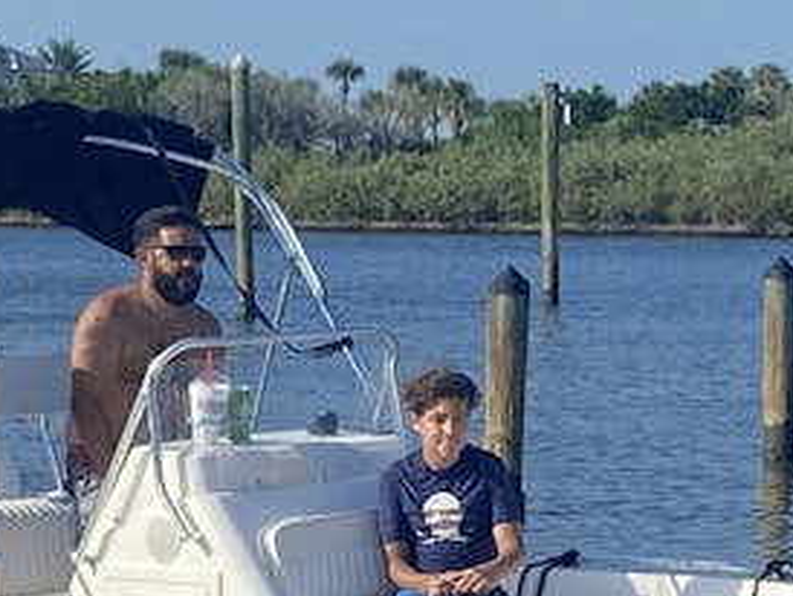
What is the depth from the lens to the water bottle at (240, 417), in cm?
999.2
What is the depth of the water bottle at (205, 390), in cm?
988.3
